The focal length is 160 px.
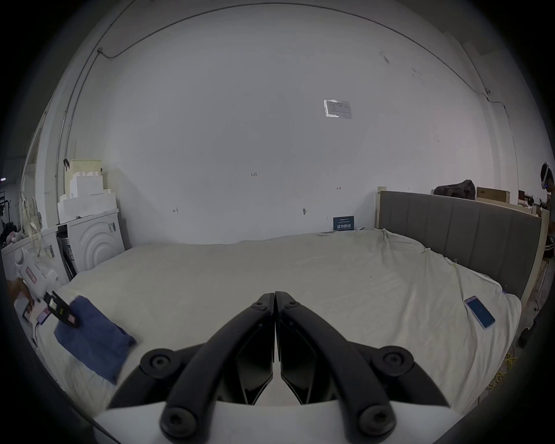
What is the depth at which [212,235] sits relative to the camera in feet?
3.801

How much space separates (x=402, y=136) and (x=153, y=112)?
7.157 ft

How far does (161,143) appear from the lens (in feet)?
3.263

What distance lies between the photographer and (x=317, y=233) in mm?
1119

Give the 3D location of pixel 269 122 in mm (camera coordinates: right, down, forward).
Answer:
(-56, -707, 1020)

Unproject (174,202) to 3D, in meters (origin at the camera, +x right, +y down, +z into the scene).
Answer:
(-0.792, -0.155, 1.097)

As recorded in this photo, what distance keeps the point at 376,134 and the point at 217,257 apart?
1.465 metres

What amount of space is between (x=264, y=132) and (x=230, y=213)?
2.029ft

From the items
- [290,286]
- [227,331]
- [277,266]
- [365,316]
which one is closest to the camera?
[227,331]

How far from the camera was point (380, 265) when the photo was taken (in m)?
0.597

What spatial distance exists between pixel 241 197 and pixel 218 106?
28.38 inches

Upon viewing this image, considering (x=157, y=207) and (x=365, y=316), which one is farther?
(x=157, y=207)

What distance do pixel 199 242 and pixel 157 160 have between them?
74.8 centimetres

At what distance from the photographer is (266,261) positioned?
2.535ft

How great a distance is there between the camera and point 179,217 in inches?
44.13

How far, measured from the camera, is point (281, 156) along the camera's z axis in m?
1.077

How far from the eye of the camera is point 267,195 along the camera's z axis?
1.125 meters

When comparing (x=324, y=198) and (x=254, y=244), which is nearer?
(x=254, y=244)

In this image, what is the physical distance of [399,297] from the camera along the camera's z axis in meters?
0.392

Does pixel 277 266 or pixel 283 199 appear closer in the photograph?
pixel 277 266

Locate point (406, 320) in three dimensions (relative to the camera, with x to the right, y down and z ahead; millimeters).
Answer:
(351, 267, 302)

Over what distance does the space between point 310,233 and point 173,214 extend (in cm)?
105.7

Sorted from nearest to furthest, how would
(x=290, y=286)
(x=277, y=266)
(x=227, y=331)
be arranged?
1. (x=227, y=331)
2. (x=290, y=286)
3. (x=277, y=266)
